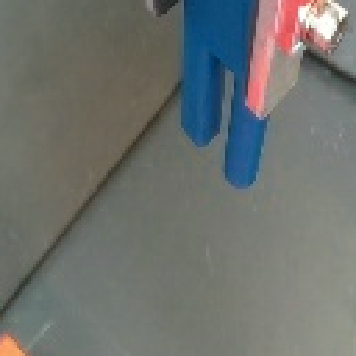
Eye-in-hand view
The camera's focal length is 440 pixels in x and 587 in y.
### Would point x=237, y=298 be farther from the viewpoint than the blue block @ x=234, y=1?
Yes.

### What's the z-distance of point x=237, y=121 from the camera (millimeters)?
About 171mm.

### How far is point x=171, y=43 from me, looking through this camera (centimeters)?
Its depth is about 36.9cm.

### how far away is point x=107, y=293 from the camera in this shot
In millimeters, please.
Depth: 308mm.

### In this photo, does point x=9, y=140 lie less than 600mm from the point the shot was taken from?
Yes.

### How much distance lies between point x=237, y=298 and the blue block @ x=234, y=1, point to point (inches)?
Estimated: 7.8in.

